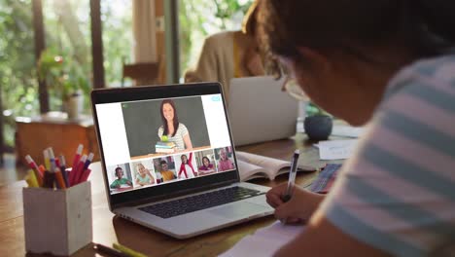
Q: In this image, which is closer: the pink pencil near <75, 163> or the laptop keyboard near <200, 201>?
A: pink pencil
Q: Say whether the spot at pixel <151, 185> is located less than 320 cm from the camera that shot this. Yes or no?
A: yes
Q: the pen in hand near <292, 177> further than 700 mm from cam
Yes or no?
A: yes
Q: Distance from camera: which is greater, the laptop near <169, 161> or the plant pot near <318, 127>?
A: plant pot
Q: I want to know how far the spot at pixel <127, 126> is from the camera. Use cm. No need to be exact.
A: 161
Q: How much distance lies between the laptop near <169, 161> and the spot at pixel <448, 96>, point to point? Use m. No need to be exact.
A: 0.77
